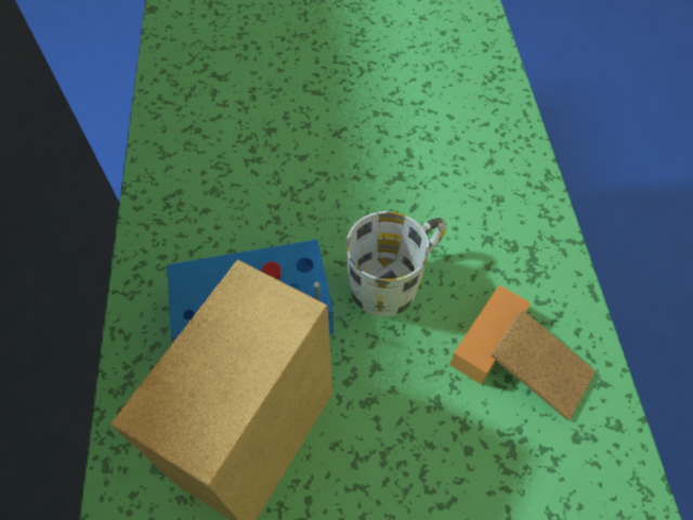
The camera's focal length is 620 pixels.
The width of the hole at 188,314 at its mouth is 0.4 in.
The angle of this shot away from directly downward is 32°.
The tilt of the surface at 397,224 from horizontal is 89°.
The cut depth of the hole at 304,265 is 0.5 in.
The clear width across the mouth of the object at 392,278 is 3.0 in.
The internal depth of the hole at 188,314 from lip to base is 0.4 in.
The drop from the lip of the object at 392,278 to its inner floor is 3.1 in.
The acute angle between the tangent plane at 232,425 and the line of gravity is 90°.
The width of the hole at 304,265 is 0.7 in.
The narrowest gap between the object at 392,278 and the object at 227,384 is 3.5 in.
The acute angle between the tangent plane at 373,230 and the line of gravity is 2°.
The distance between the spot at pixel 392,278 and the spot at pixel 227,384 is 8.4 in.
